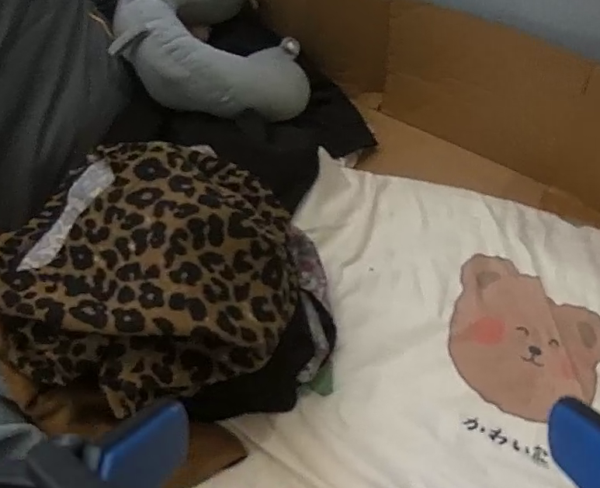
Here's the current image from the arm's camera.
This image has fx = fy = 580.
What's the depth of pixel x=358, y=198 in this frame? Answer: About 72.7 centimetres
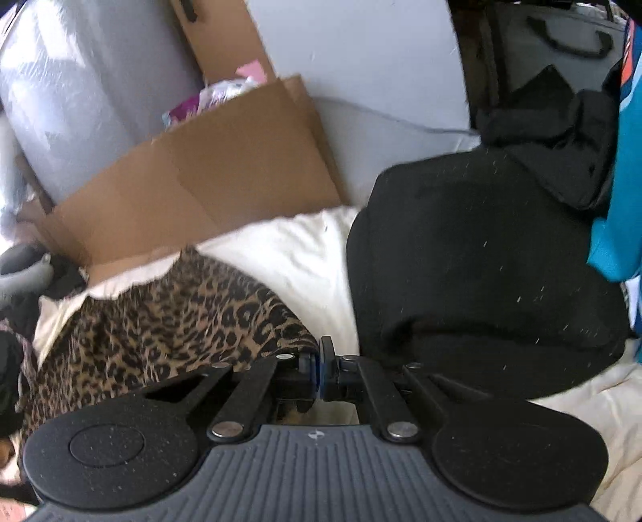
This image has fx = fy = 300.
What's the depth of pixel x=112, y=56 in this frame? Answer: About 37.7 centimetres
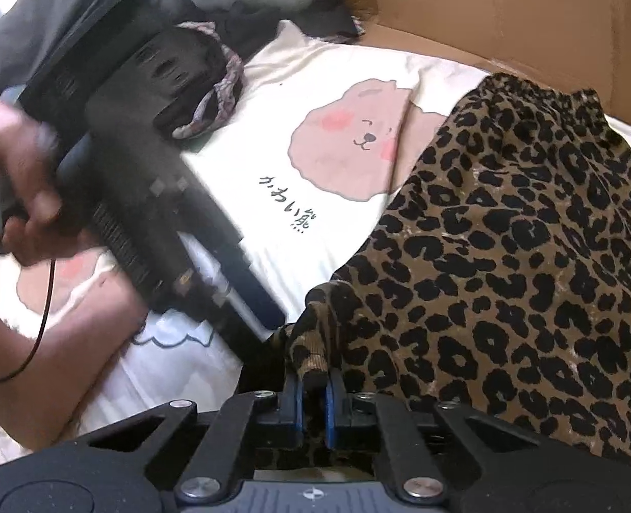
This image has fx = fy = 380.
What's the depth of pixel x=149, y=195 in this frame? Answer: About 14.8 centimetres
